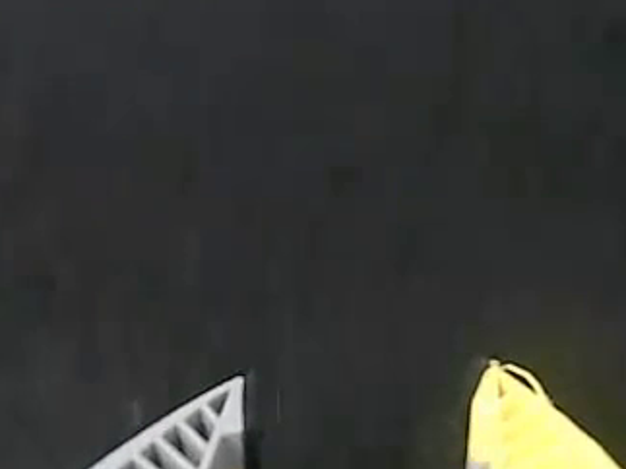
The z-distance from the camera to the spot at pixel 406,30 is 0.227 m.
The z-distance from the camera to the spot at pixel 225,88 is 0.220 m.
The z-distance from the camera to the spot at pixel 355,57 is 0.223 m.
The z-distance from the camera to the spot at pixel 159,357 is 0.180 m.
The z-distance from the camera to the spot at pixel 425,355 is 0.177 m.
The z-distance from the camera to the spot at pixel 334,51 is 0.225 m.
